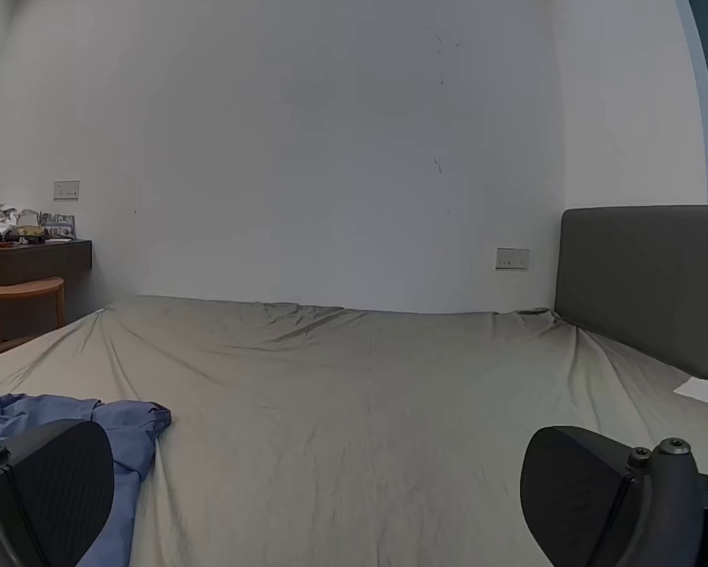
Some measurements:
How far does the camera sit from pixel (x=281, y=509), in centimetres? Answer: 42.9 centimetres
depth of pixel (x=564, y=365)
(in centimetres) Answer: 96.7 centimetres
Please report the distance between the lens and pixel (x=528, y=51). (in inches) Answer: 57.0 inches
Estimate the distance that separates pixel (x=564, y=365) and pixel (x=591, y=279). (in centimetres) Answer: 57.1 centimetres
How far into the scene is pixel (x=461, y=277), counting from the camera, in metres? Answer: 1.600 metres
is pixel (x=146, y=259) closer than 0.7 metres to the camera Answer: no
